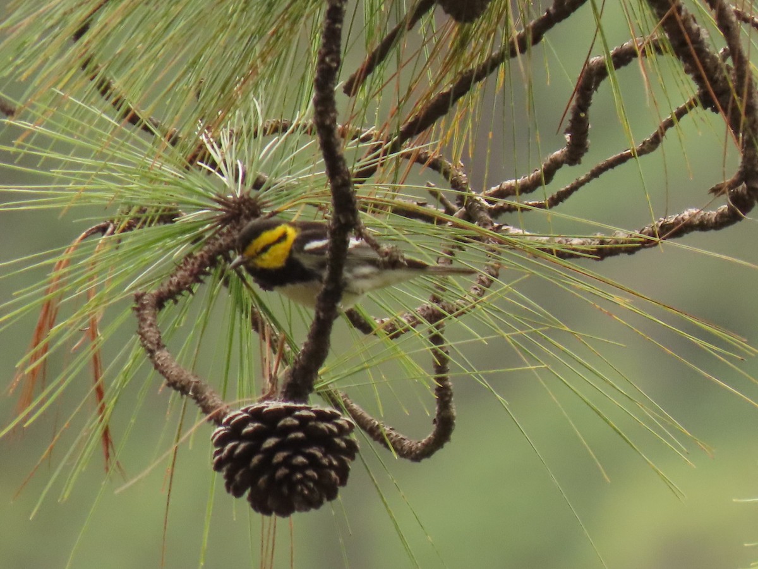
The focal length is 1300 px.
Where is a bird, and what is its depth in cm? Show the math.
Location: (306, 261)
Endpoints: (238, 250), (472, 272)
Span in pixels = √((472 - 238)² + (272 - 250)²) = 235 px
Actual span ≈ 12.9 cm
Depth = focal length · actual span / span in pixels = 1300 · 12.9 / 235 = 71.4 cm
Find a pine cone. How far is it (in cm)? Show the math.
Location: (283, 456)
Endpoints: (213, 454), (355, 456)
Span in pixels = √((355 - 213)² + (456 - 454)²) = 142 px
Actual span ≈ 5.8 cm
Depth = focal length · actual span / span in pixels = 1300 · 5.8 / 142 = 53.1 cm
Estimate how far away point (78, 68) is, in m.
0.530
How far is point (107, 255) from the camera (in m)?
0.615
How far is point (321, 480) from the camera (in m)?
0.536
